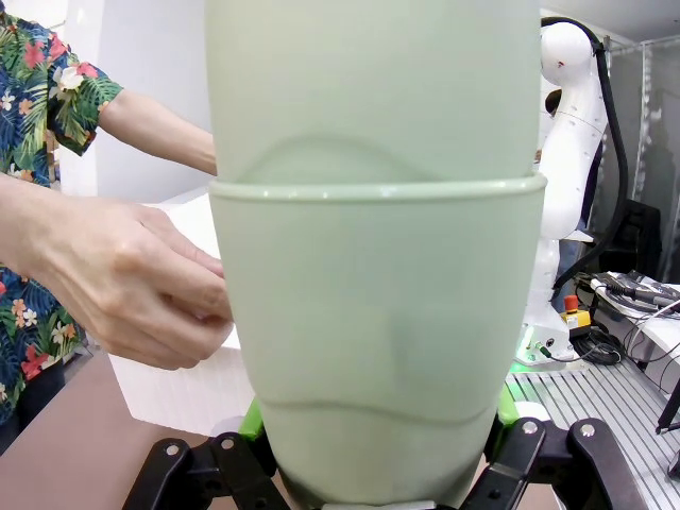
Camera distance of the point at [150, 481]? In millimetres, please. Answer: 75 millimetres.
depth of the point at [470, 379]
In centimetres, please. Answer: 8 centimetres.
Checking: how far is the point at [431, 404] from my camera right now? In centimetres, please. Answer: 8 centimetres.
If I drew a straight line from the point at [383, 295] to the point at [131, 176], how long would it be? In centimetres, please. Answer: 231 centimetres.
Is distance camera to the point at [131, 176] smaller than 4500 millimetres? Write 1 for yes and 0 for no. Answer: 1
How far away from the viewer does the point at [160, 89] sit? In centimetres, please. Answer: 212 centimetres.
